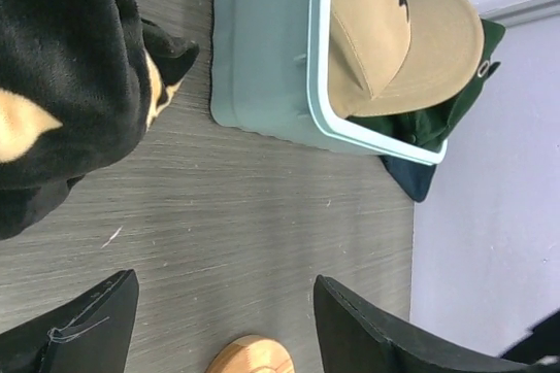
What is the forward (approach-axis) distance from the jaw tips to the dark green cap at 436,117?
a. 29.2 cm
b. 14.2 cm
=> a.
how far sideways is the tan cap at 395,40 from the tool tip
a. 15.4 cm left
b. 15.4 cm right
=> b.
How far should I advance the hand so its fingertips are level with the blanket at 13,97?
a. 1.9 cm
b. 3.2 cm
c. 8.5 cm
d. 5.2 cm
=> c.
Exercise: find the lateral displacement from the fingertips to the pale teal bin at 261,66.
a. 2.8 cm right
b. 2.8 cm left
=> a.
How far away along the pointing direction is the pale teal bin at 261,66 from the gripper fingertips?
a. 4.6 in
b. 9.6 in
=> b.
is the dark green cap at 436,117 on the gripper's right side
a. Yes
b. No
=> a.
